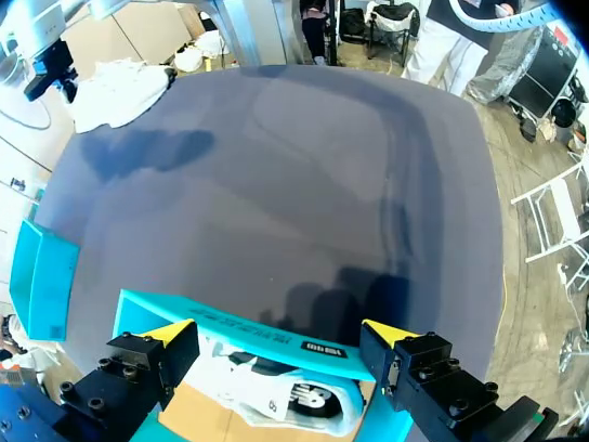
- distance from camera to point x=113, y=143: 55.5cm
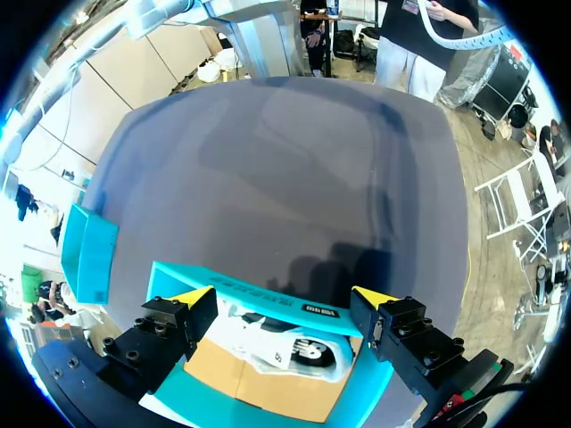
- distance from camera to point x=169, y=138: 53.3cm
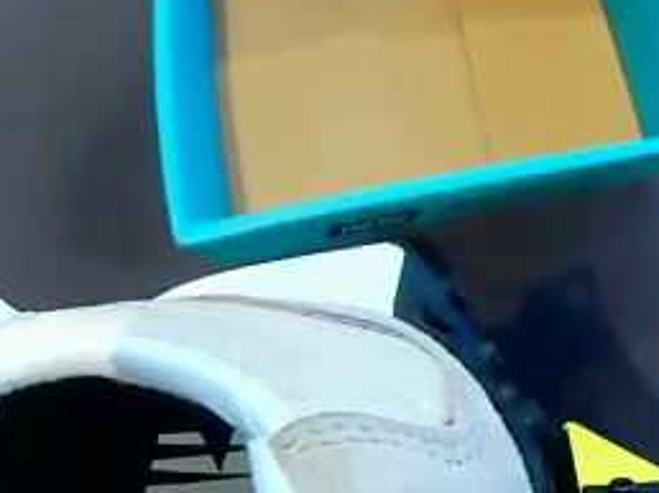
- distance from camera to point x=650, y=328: 39.5cm
